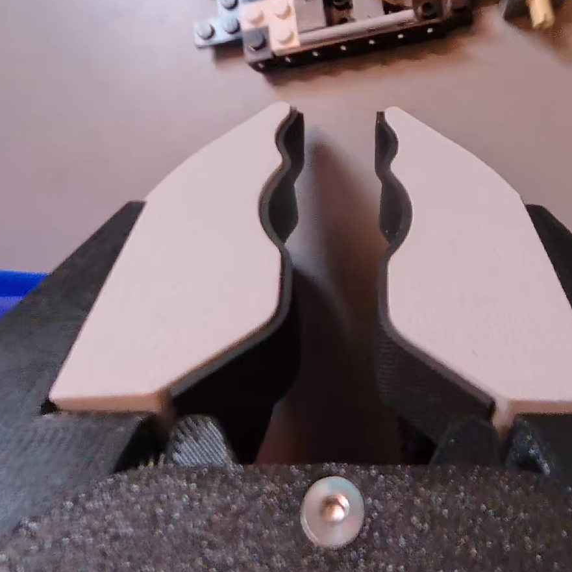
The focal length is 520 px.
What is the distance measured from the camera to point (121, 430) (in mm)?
67

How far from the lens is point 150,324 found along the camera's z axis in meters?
0.077

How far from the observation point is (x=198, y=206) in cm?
9.3

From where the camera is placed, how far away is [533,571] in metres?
0.051

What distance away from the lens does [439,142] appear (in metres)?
0.104

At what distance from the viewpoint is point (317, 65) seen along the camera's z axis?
143mm

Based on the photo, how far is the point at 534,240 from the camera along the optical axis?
0.273 feet

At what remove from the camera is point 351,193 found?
0.142 metres
